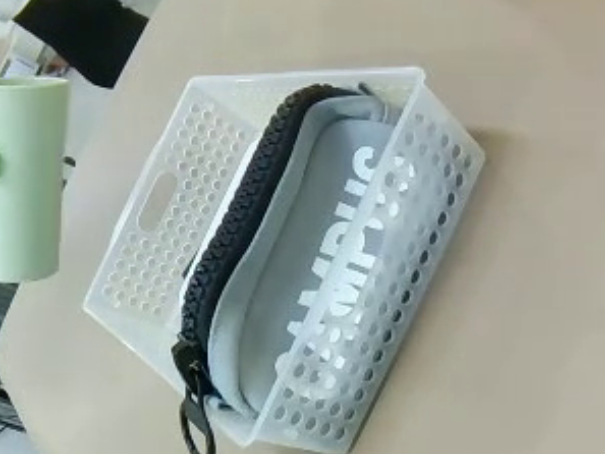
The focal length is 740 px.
The actual distance between the surface at (x=247, y=141) and the surface at (x=3, y=446) is close to 2286 millimetres.
The surface at (x=247, y=141) has a depth from the camera of 631 millimetres.
The camera sees the surface at (x=3, y=446) at a depth of 2466 millimetres.
Between the surface at (x=420, y=395) and the surface at (x=465, y=72), the lens is nearest to the surface at (x=420, y=395).
In camera coordinates, the surface at (x=418, y=190) has a depth of 388 millimetres.
The surface at (x=349, y=320) sits 380 millimetres from the camera.
The estimated depth of the surface at (x=526, y=19) from the camera is 442 millimetres.
